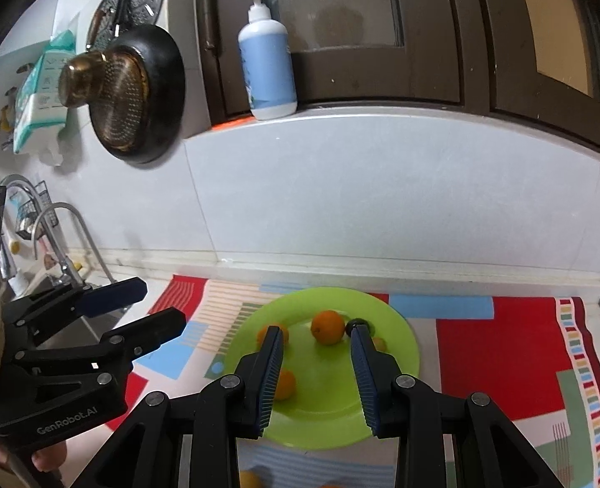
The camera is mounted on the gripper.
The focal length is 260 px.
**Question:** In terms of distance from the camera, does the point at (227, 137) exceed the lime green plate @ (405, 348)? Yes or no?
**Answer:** Yes.

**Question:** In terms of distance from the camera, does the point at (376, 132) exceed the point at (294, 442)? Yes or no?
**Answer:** Yes.

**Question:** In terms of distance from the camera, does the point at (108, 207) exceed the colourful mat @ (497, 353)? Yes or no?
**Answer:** Yes.

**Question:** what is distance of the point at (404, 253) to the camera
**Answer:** Approx. 12.5in.

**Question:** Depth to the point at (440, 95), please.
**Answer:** Approx. 10.0in.

